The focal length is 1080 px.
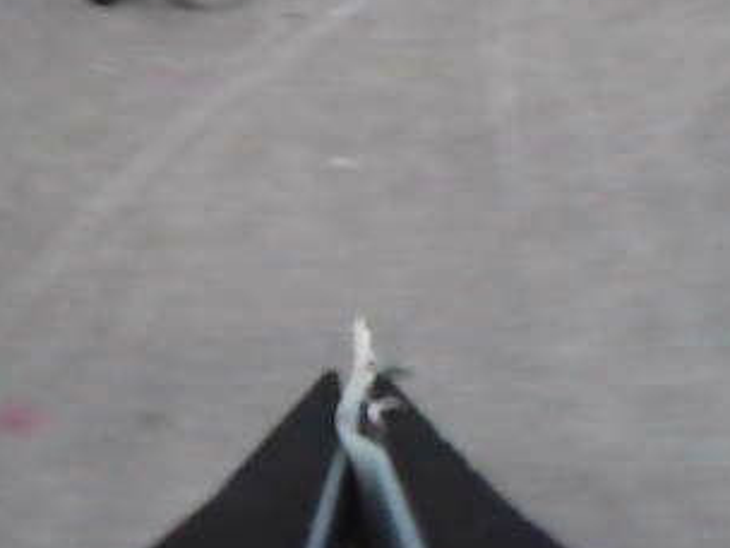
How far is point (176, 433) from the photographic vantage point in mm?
280

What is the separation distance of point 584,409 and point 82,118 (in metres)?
0.219

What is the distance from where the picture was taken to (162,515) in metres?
0.260

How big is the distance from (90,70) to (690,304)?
0.827ft

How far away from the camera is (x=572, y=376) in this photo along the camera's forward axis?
0.305 m

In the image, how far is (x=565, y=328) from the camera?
1.052ft

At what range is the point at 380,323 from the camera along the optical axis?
318mm

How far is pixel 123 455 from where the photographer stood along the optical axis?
10.76 inches

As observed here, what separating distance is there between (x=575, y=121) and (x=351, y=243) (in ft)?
0.401

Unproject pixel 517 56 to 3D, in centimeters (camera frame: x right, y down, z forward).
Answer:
(6.6, -9.4, 46.3)

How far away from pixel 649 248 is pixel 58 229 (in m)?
0.191

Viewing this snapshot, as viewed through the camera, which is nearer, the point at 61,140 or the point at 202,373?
the point at 202,373

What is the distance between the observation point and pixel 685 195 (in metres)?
0.379

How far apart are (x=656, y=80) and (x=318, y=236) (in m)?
0.183

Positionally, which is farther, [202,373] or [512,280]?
[512,280]

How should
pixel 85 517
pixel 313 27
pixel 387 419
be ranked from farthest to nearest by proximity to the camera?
pixel 313 27 > pixel 85 517 > pixel 387 419

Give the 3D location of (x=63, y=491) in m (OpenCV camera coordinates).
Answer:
(-0.072, 0.052, 0.264)

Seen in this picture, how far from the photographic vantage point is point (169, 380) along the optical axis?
0.969ft

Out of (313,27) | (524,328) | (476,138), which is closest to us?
(524,328)

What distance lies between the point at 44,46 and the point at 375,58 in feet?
0.458

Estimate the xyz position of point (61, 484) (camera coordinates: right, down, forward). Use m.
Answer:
(-0.073, 0.050, 0.265)

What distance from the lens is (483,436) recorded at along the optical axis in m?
0.285

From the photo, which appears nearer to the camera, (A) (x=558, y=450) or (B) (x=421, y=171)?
(A) (x=558, y=450)
